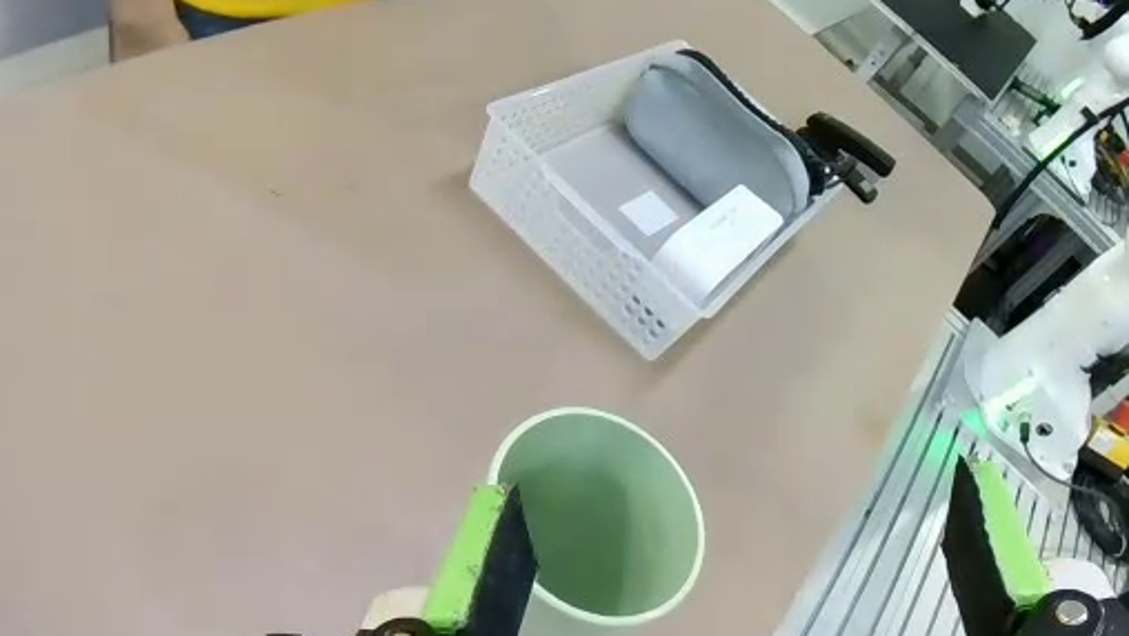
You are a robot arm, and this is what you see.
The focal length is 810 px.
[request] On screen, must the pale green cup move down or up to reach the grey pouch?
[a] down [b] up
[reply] b
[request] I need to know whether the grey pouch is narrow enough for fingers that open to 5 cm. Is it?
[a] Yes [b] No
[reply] b
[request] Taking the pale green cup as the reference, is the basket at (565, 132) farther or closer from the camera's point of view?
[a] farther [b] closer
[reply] a
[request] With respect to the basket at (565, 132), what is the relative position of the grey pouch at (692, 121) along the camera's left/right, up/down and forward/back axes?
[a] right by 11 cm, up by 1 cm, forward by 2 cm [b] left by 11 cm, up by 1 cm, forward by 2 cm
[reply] a
